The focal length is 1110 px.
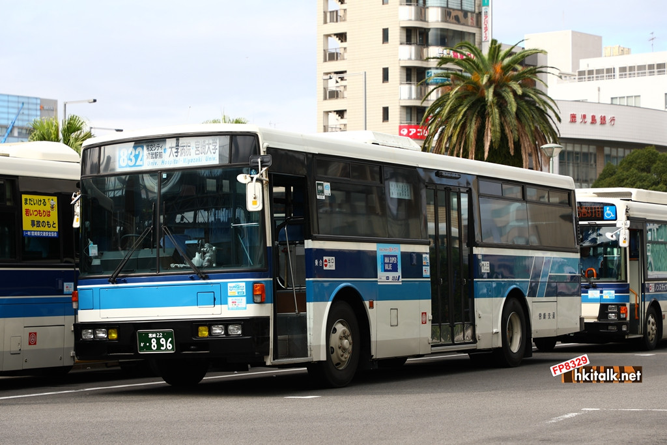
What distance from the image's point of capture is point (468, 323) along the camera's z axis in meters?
17.1

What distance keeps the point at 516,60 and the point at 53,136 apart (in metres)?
18.2

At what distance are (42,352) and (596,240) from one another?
12357 mm

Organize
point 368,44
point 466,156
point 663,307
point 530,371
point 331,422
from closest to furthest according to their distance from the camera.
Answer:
1. point 331,422
2. point 530,371
3. point 663,307
4. point 466,156
5. point 368,44

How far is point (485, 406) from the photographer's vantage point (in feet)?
39.0

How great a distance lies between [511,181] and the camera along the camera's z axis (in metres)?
18.8

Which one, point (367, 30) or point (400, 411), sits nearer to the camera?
point (400, 411)

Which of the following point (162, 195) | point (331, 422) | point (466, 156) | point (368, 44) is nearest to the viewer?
point (331, 422)

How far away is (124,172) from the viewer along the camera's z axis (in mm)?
13453

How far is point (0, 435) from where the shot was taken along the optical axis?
9.84m

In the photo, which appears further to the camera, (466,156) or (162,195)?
(466,156)

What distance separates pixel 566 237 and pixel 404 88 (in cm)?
5826

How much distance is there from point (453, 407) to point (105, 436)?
156 inches

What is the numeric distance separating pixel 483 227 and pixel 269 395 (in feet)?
18.8

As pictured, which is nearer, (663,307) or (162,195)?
(162,195)

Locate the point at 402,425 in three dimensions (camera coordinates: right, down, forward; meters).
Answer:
(0.64, 1.88, 10.32)

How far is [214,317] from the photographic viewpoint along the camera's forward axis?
501 inches

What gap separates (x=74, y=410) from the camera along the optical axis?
39.3 ft

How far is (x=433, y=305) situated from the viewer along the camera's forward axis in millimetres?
16297

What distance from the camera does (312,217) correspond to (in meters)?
13.6

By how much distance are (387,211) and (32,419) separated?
596 cm

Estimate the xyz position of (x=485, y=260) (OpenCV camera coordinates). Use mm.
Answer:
(2409, 598, 17656)

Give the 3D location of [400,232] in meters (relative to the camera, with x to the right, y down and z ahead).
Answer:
(0.93, 0.14, 15.49)
